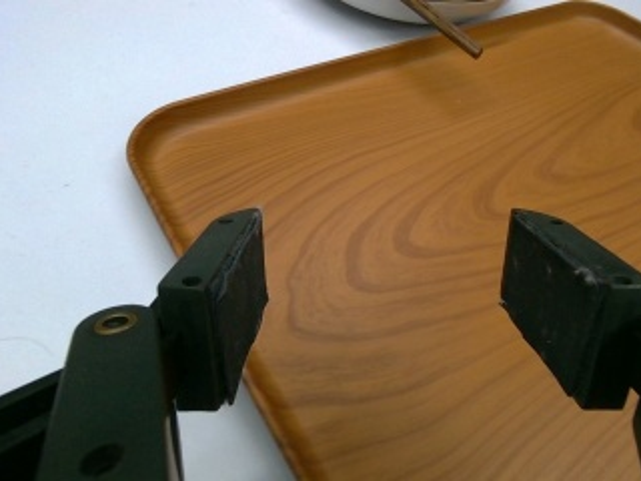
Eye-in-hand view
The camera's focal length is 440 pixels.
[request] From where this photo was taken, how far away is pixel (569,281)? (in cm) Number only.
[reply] 7.8
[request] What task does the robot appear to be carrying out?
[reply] Positioning its open gripper over a tray
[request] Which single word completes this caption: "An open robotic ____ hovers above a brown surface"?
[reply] Gripper
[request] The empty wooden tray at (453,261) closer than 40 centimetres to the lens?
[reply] Yes
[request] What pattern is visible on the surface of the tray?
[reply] Curving wood grain
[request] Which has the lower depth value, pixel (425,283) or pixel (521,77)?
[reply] pixel (425,283)
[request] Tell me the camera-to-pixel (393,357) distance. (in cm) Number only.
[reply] 15.1
